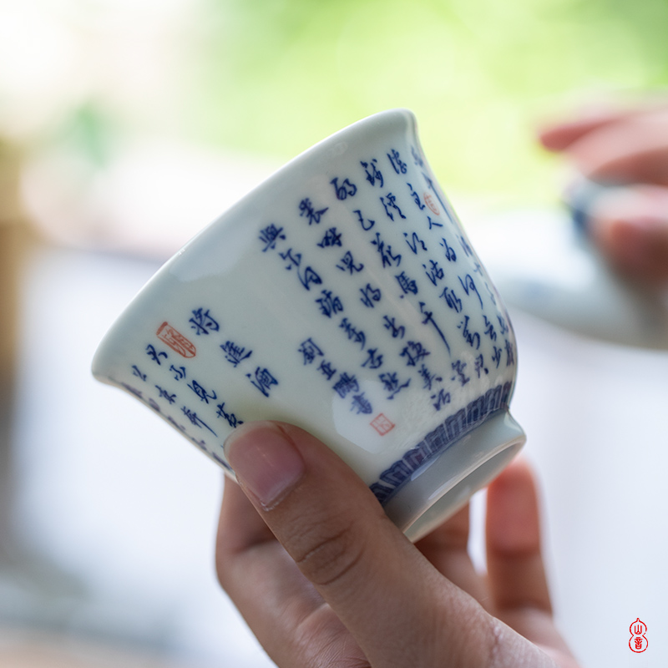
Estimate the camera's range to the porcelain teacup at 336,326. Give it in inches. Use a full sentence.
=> The distance from the camera to the porcelain teacup at 336,326 is 6.5 in.
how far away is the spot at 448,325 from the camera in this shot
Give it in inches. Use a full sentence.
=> The spot at 448,325 is at a depth of 6.8 in.
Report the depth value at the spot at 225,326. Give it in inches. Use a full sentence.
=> From the viewpoint of this photo, the spot at 225,326 is 6.4 in away.
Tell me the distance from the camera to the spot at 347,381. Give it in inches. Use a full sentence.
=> Along the camera's viewing axis, the spot at 347,381 is 6.6 in out.
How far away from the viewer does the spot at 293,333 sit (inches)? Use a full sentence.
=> Measured from the camera, the spot at 293,333 is 6.4 in away.
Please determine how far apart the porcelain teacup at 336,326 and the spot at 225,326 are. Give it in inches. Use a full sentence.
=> The vector from the porcelain teacup at 336,326 to the spot at 225,326 has a length of 0.7 in.
